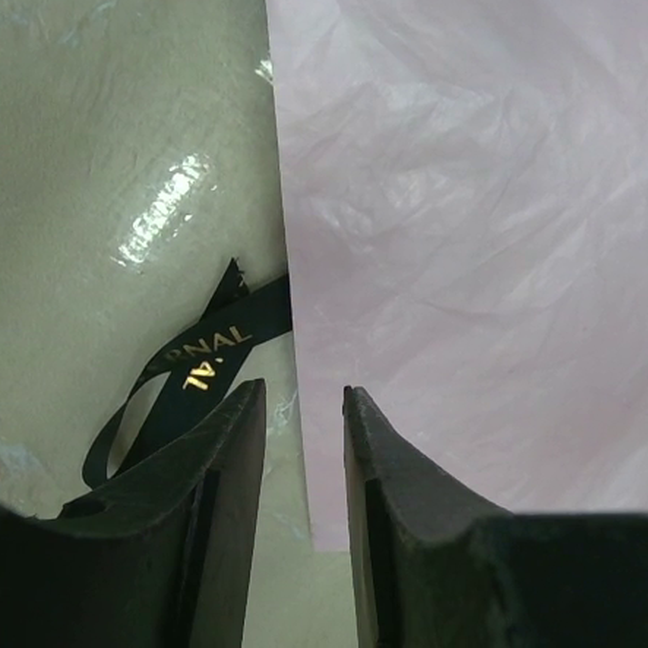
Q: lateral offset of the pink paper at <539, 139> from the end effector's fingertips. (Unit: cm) 8.5 centimeters right.
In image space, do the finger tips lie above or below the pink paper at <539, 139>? Below.
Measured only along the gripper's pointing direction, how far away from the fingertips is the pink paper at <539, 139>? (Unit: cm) Approx. 10.6 centimeters.
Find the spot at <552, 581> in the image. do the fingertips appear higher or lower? Higher.
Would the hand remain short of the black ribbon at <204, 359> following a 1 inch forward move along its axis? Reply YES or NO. YES.
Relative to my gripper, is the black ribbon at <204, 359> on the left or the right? Left.
